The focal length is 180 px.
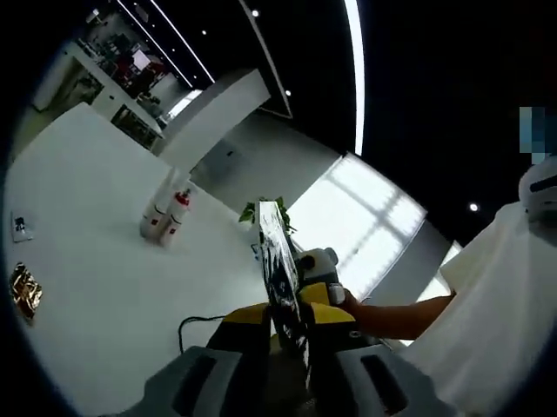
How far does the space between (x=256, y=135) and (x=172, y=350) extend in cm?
381.0

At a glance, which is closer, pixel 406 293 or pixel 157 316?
pixel 157 316

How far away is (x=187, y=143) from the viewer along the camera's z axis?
239.0 cm

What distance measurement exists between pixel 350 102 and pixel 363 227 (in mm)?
1906

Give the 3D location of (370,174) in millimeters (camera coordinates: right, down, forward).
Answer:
(1387, -772, 2781)

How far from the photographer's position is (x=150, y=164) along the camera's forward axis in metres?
0.714

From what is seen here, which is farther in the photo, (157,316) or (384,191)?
(384,191)

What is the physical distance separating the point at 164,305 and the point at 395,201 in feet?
10.034

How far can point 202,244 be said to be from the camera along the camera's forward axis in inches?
23.86

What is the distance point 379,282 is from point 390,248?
20.50 inches

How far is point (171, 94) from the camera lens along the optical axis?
4046 millimetres

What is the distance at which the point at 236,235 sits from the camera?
1.104m

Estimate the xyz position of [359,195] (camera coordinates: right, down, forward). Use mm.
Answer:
(1144, -400, 2722)

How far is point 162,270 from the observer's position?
12.62 inches

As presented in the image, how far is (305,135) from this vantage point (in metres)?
3.215

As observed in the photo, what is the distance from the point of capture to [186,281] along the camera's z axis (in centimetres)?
36.5

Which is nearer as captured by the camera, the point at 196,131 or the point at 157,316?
the point at 157,316

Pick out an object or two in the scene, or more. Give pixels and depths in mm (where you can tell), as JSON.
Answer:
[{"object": "white table", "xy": [96, 261]}, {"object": "small white card", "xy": [20, 228]}, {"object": "potted plant", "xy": [248, 213], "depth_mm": 1316}, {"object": "black cable", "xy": [197, 319]}, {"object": "thin skincare sachet", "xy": [281, 261]}, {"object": "white shirt", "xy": [487, 330]}]
